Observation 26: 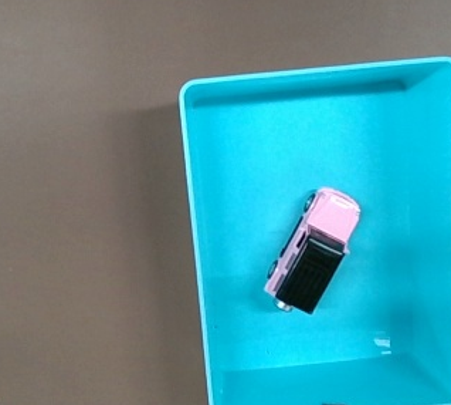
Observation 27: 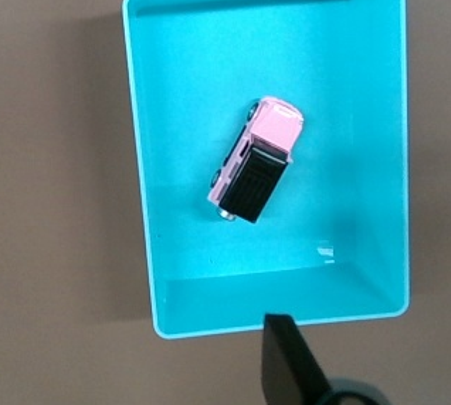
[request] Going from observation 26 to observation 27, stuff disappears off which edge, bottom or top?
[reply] Top
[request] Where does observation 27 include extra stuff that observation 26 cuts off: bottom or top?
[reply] Bottom
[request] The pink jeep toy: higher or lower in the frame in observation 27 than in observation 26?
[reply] Higher
